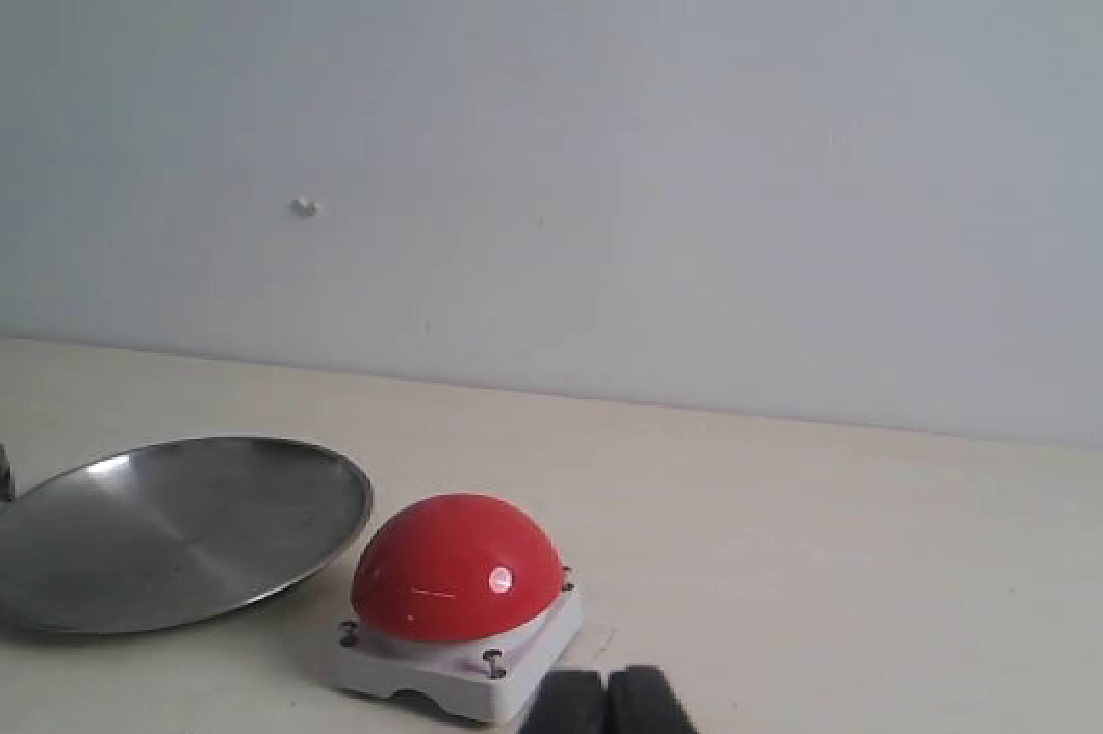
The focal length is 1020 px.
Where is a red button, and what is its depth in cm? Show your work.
Position in the image: (460, 566)
Edge pixels: (358, 568), (562, 568)
Size in the image = 562 - 358 = 204 px
Real size ≈ 8.5 cm
Distance from the camera = focal length × real size / size in the image = 1020 × 8.5 / 204 = 42.5 cm
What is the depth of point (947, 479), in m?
0.61
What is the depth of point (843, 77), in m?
0.59
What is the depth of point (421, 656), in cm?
41.3
